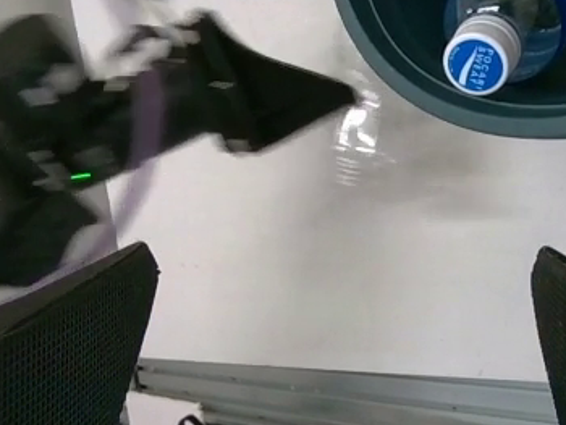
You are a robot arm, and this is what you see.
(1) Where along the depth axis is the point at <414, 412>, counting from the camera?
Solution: 0.647 m
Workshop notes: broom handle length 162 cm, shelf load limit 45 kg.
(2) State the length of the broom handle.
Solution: 162 cm
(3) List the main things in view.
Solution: A capped plastic bottle, a dark round container, a blurry black robot arm with a purple cable, a white surface, a metal rail and two dark mesh-textured gripper fingers are in view.
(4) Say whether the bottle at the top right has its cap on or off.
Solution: The bottle has its cap on.
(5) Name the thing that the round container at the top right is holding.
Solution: A plastic bottle
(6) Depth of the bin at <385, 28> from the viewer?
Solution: 0.311 m
